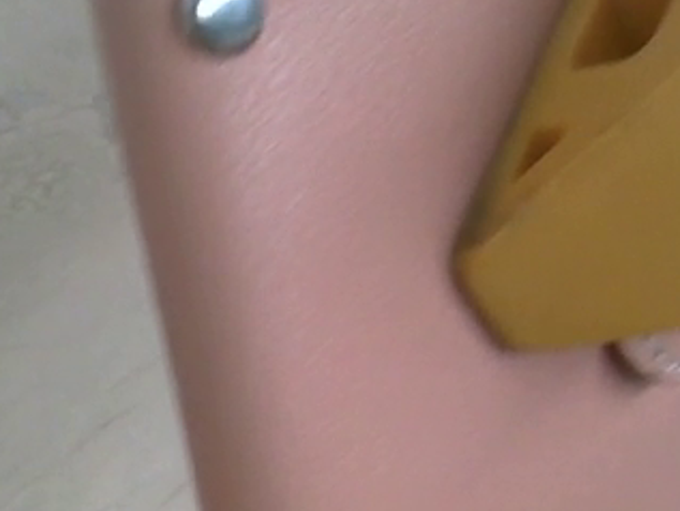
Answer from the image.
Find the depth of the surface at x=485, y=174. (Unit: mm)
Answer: 85
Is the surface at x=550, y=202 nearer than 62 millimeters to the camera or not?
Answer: no
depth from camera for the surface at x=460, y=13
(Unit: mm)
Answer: 80
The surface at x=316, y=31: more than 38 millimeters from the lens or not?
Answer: yes
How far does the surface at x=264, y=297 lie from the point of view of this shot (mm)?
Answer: 73
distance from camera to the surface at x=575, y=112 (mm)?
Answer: 79
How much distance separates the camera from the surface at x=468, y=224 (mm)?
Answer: 84
